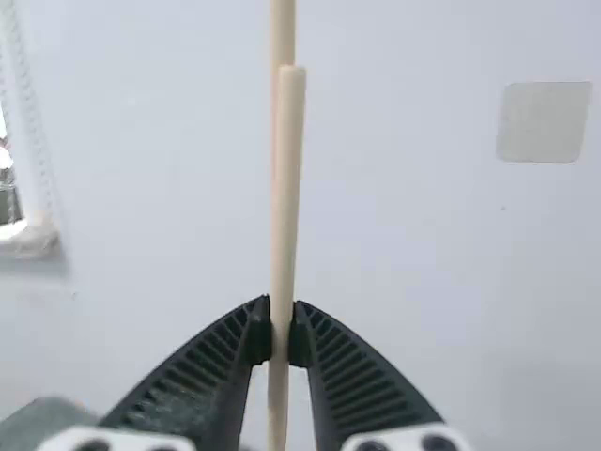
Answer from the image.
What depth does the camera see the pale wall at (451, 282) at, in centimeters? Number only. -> 38.9
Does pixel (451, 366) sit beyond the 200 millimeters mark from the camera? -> Yes.
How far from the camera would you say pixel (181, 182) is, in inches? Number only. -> 18.4
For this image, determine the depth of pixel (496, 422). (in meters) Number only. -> 0.405
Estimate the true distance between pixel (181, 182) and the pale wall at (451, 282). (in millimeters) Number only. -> 294
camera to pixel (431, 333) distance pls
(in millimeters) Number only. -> 409
